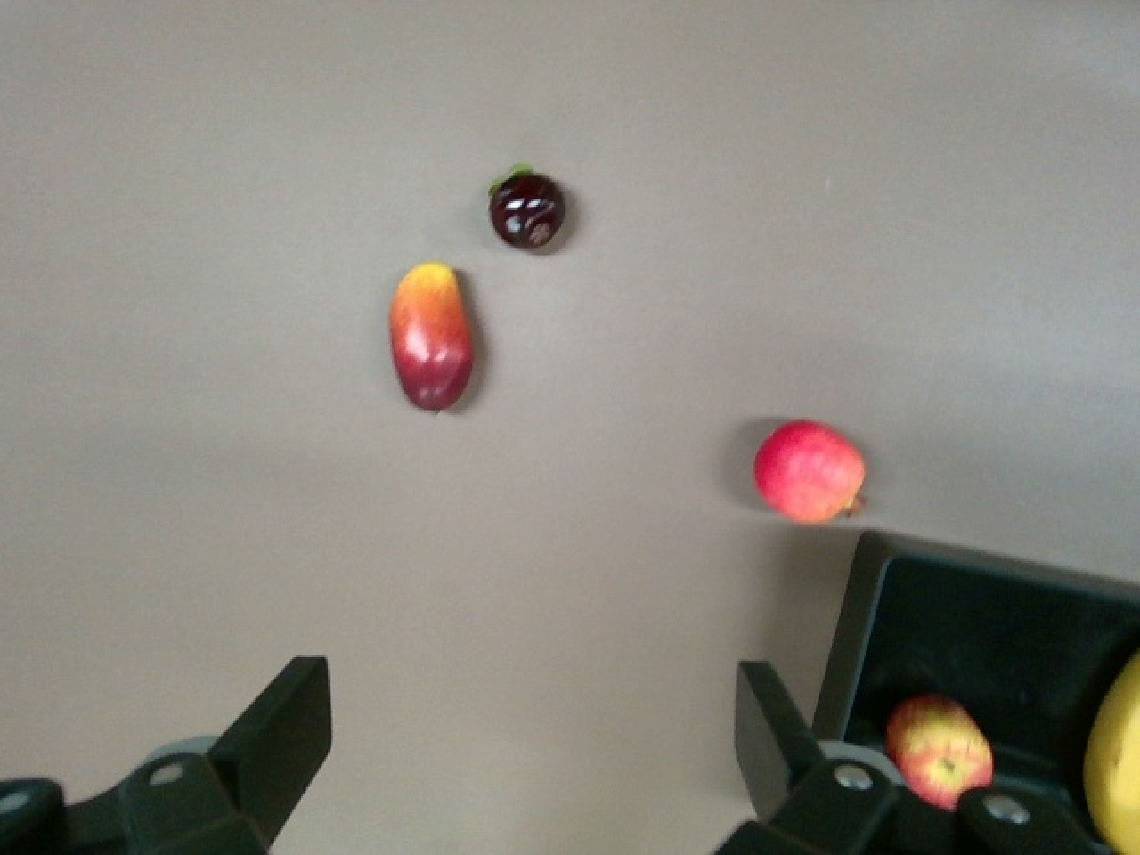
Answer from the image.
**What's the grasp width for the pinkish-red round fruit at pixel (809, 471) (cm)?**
Approx. 8.0 cm

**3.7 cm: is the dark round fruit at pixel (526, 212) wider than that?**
Yes

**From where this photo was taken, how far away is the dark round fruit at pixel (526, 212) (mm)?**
Approx. 532 mm

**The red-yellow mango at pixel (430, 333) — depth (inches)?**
Approx. 21.7 in

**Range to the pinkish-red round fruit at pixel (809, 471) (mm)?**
Approx. 494 mm

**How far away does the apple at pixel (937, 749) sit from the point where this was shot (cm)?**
Approx. 49.9 cm

